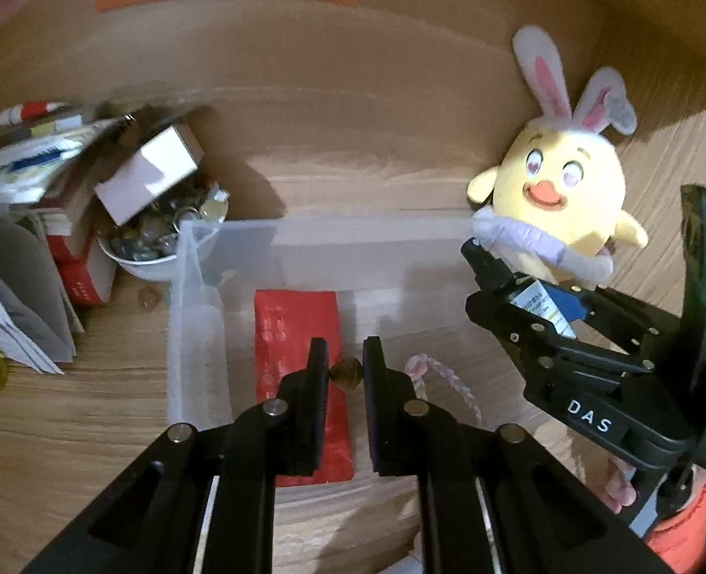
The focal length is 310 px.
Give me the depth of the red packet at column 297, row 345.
Somewhere near 192 millimetres.

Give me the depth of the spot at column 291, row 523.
Somewhere near 141 millimetres.

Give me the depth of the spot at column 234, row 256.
Somewhere near 194 millimetres.

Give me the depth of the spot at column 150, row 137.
Somewhere near 153 millimetres.

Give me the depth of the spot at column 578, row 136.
Somewhere near 225 millimetres.

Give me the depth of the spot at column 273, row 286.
Somewhere near 227 millimetres.

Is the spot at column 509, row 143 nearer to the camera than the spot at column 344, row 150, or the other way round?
The nearer one is the spot at column 344, row 150.

